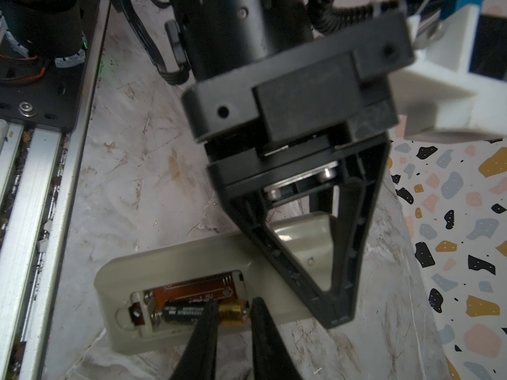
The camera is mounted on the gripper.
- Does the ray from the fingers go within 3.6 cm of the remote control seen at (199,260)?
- yes
